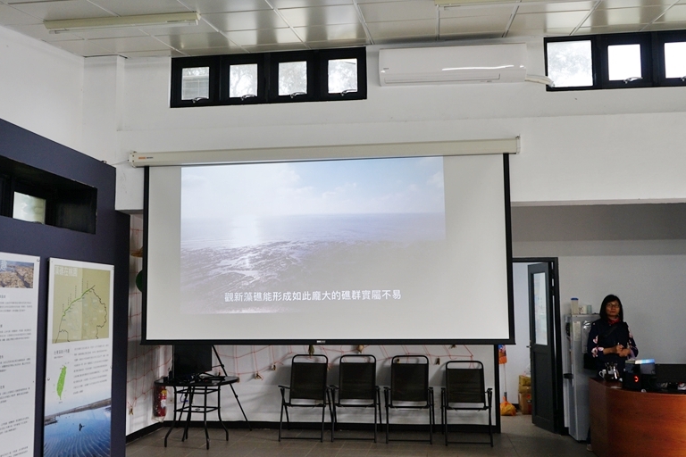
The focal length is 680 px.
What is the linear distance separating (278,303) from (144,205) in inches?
62.9

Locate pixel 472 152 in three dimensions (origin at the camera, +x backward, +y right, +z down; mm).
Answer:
(-6089, 1149, -680)

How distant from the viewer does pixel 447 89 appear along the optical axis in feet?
20.6

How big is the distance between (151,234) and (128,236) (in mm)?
408

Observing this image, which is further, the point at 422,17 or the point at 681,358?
the point at 681,358

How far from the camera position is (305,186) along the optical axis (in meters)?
6.30

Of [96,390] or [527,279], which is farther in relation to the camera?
[527,279]

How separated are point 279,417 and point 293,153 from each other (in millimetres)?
3569

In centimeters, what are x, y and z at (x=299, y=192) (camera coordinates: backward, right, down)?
(-629, -40, -33)

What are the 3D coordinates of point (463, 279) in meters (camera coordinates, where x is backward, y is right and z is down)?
(-6.04, 1.06, 0.45)

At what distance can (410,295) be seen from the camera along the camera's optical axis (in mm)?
6052

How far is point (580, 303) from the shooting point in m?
7.63

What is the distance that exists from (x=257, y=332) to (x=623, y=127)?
3.74m

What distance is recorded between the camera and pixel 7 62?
18.1 ft

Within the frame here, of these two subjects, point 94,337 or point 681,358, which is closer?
point 94,337

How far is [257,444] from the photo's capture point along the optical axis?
7.24 m

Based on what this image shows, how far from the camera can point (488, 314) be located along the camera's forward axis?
5986 millimetres

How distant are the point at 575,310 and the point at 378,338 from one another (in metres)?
2.73

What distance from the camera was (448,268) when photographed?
6.05 metres

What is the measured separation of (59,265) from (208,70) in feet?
7.99

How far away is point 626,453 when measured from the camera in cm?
590
